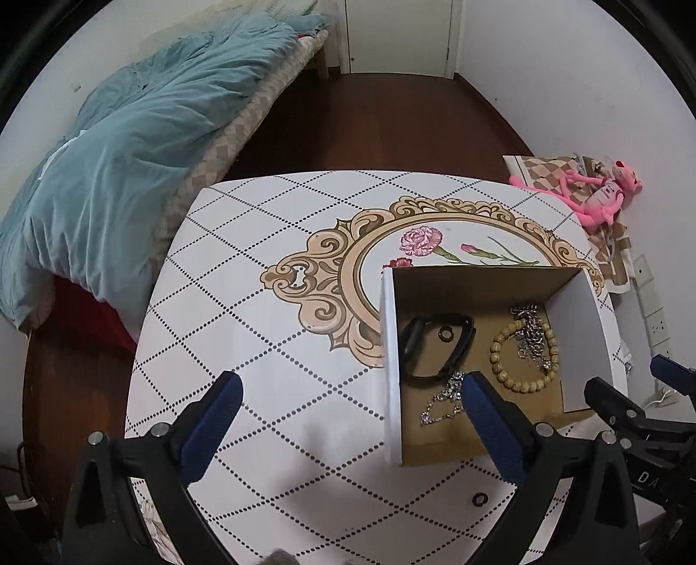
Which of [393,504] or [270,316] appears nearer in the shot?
[393,504]

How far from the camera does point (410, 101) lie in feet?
4.213

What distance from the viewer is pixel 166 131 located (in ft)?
0.837

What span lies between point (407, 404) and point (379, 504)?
0.281ft

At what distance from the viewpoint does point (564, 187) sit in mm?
586

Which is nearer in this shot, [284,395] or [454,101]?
[284,395]

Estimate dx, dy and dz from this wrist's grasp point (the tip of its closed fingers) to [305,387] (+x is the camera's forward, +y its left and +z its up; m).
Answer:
(0.072, 0.036, -0.039)

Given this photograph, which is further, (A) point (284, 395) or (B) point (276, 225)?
(B) point (276, 225)

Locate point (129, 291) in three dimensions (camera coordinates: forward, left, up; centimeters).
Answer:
(22.7, 25.1, 0.5)

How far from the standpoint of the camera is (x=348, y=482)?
167 mm

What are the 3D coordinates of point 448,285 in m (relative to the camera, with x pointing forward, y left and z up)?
(0.182, -0.070, 0.007)

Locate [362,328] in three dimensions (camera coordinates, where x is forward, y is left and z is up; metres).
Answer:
(0.223, -0.010, -0.028)

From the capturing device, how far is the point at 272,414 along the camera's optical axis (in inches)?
7.60

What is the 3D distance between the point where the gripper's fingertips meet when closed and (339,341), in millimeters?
88

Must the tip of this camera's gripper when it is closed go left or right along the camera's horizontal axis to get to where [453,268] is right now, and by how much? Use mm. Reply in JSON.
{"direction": "right", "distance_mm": 68}

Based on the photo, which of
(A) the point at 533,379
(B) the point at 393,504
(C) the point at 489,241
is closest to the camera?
(B) the point at 393,504

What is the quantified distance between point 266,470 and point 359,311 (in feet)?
0.514

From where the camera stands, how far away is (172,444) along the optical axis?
5.7 centimetres

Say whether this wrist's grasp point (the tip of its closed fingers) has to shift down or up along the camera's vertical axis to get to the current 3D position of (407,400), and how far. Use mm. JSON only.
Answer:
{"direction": "down", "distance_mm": 47}

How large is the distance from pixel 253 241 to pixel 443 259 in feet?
0.649

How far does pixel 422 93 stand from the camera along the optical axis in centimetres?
136.1

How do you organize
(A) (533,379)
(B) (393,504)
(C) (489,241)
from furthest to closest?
1. (C) (489,241)
2. (A) (533,379)
3. (B) (393,504)

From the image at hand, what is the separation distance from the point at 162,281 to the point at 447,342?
1.014 feet

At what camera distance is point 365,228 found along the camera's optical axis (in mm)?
270

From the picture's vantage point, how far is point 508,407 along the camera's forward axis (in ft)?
0.252

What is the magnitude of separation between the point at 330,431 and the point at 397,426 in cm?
8.2

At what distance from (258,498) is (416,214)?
315 millimetres
